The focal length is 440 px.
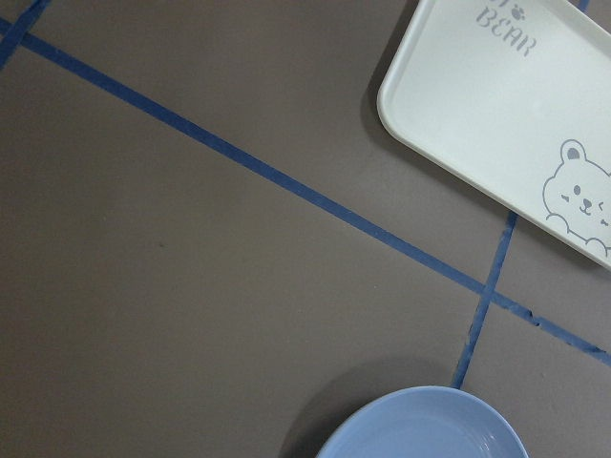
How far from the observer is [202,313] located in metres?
0.303

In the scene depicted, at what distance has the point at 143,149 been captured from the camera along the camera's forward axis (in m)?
0.305

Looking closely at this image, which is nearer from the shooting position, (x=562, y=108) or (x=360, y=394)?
(x=360, y=394)

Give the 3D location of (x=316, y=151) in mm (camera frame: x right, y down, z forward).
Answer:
(8, -62, 343)

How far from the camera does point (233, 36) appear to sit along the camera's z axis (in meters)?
0.333

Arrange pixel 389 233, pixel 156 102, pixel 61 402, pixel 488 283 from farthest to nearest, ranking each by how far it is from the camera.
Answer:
1. pixel 488 283
2. pixel 389 233
3. pixel 156 102
4. pixel 61 402

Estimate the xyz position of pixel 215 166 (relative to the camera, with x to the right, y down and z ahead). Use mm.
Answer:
(-65, -47, 318)

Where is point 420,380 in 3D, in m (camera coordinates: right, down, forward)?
(0.090, 0.116, 0.347)

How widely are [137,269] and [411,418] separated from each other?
0.226 meters

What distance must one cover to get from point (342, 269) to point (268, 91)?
0.481 feet

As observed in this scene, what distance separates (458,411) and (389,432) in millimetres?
57

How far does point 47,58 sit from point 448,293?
1.112ft

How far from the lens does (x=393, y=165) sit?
0.361 meters

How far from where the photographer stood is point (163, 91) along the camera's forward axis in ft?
1.028

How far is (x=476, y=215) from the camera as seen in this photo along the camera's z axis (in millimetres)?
380

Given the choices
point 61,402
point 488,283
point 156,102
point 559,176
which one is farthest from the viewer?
point 559,176

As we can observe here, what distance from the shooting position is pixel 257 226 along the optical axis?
0.322 meters

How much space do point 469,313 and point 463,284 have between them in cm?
2.4

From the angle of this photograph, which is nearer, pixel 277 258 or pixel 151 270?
pixel 151 270

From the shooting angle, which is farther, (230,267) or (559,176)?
(559,176)

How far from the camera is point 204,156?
0.317 meters

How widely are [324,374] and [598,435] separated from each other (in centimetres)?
27.1

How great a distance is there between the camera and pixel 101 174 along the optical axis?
0.295m
